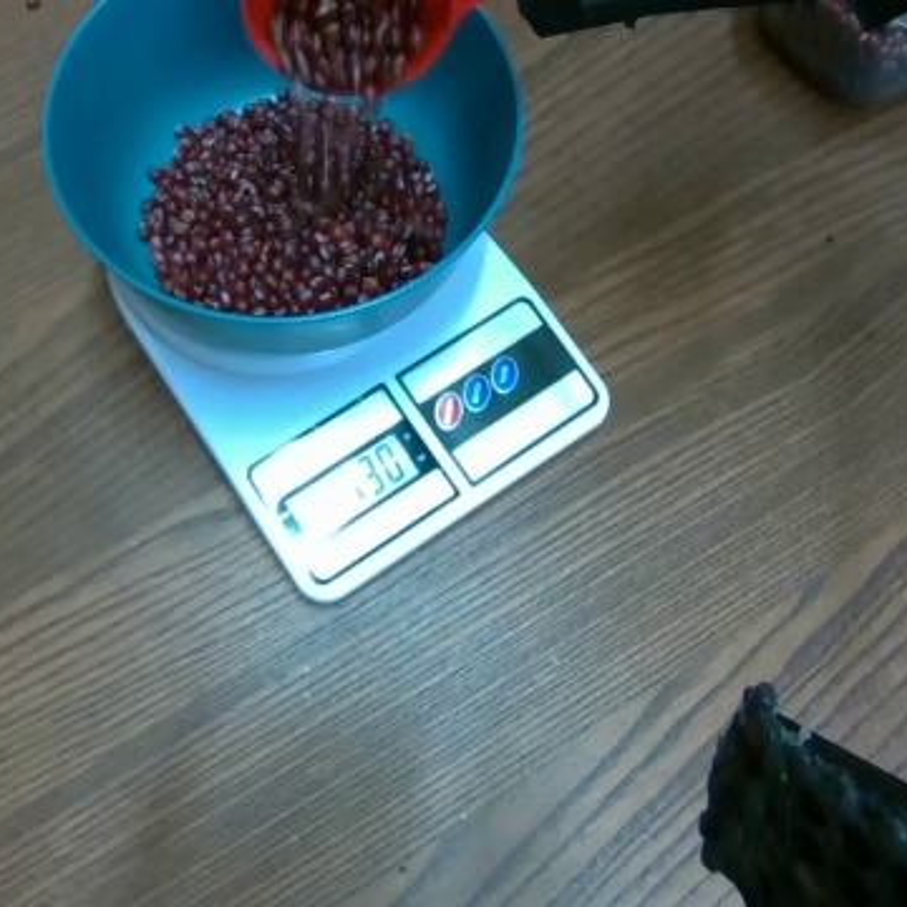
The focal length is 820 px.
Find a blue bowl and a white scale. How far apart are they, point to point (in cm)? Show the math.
Blue bowl: at (159, 66), depth ≈ 32.3 cm
White scale: at (371, 437), depth ≈ 33.3 cm
Gap in the image plane ≈ 16.9 cm
Depth gap = 33.3 - 32.3 = 1.0 cm
Distance = √(gap in the image plane² + depth gap²) = √(16.9² + 1.0²) = 16.9 cm
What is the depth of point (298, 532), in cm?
32.4
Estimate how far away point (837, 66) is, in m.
0.38
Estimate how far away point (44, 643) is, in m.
0.33
